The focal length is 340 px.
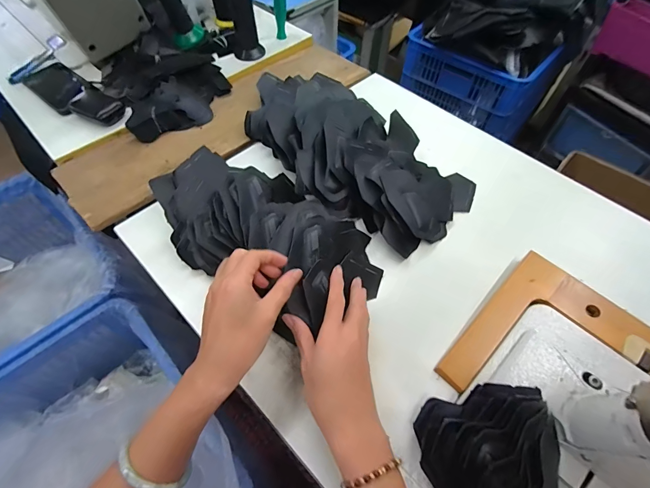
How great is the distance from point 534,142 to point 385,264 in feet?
4.602

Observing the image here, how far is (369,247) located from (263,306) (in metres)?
0.184

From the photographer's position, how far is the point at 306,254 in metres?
0.357

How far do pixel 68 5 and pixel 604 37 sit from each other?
147.0 cm

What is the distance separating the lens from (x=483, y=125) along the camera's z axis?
1.192 metres

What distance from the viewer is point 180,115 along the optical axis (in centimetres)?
58.7

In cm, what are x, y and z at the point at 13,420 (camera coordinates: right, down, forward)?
(-52.6, 29.8, 57.6)

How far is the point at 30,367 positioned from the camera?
55.4 cm

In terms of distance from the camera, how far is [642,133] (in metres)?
1.112

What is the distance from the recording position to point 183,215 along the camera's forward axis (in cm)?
41.4

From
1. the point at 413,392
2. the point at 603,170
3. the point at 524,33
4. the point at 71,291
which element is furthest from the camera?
the point at 524,33

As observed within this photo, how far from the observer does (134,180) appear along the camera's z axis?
49.6 cm

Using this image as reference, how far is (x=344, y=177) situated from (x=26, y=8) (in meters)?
0.957

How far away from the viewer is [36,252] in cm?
88.1

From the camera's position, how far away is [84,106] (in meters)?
0.574

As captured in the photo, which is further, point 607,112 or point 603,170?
point 607,112

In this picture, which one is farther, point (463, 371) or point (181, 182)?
point (181, 182)

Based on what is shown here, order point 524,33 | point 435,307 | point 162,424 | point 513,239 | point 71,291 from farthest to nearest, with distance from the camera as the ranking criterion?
point 524,33
point 71,291
point 513,239
point 435,307
point 162,424

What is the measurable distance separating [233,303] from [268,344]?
105 millimetres

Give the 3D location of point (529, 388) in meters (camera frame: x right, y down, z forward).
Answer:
(0.196, 0.138, 0.326)

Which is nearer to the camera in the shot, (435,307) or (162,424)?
(162,424)

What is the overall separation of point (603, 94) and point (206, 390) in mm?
1512

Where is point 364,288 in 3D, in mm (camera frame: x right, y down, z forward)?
(46, 52, 397)
